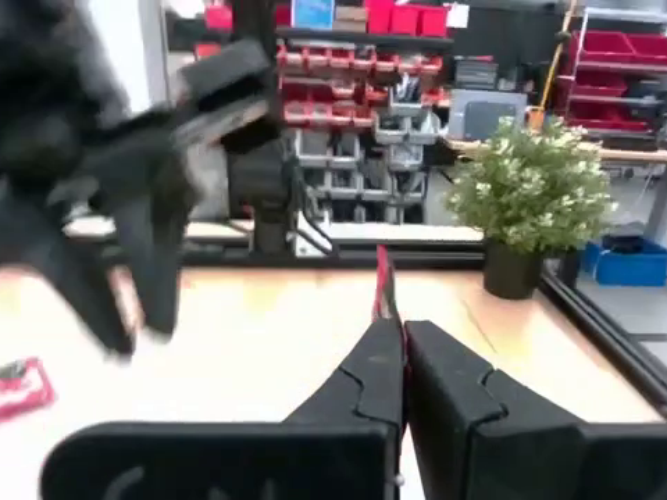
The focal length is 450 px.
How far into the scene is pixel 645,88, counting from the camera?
322.4cm
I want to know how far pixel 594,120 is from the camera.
325.7cm
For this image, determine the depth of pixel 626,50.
336.2cm
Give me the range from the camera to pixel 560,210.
45.5cm
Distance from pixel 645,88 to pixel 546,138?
362.9cm
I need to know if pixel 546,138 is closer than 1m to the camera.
Yes
